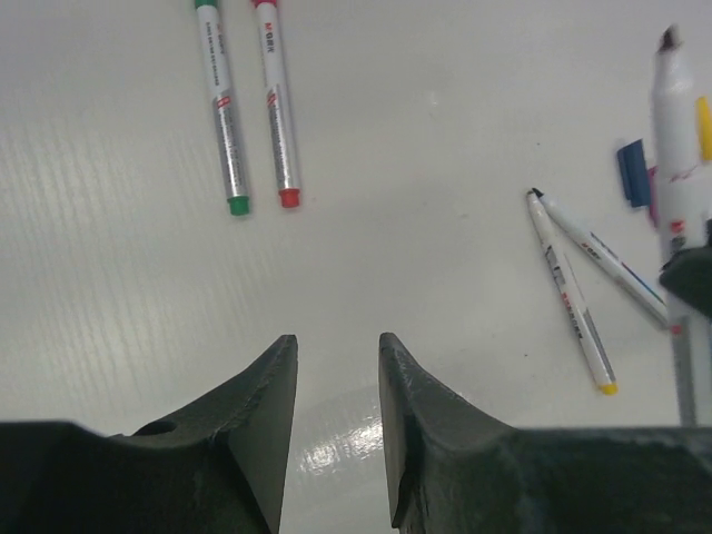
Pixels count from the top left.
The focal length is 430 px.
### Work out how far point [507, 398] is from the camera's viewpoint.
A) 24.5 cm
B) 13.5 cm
A

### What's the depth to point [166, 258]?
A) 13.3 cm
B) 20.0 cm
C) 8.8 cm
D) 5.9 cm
B

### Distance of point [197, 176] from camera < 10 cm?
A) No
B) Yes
A

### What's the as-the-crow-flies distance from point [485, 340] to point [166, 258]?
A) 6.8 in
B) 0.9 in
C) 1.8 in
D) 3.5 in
A

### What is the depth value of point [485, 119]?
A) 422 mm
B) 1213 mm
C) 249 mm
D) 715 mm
C

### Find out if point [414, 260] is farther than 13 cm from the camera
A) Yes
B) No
A

